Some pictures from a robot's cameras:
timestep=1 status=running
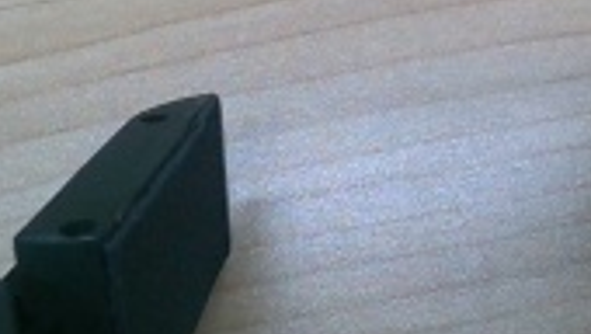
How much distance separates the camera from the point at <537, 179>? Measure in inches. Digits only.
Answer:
4.3
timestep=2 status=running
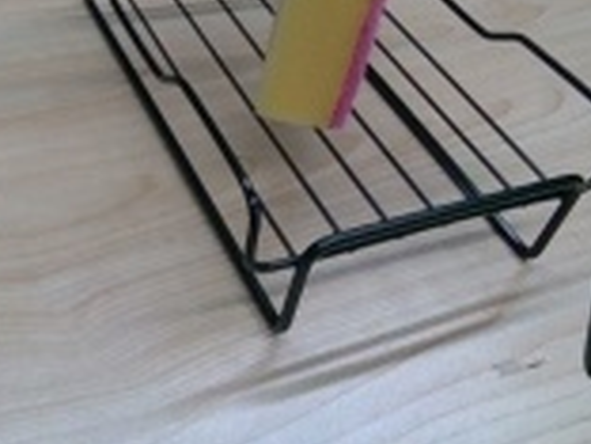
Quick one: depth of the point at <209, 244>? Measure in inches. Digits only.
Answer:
11.2
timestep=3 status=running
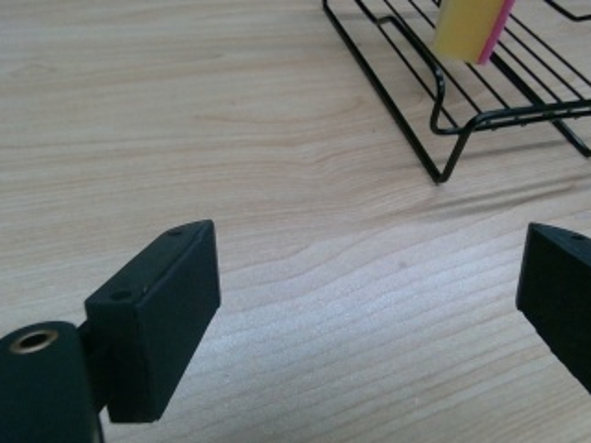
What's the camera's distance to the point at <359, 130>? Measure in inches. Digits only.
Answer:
8.9
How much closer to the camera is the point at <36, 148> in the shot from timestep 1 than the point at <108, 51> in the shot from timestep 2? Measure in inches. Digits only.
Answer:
8.8
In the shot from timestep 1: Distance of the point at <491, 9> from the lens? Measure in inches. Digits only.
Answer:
4.8
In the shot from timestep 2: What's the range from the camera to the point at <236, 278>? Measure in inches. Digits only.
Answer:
10.9
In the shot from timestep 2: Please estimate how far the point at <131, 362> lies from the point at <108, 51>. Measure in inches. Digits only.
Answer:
6.1
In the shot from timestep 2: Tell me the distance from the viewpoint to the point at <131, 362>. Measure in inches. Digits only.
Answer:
9.6
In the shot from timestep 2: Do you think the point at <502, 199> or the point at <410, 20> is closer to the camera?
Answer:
point at <502, 199>
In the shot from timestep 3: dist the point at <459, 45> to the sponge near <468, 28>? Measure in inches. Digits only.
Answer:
0.4
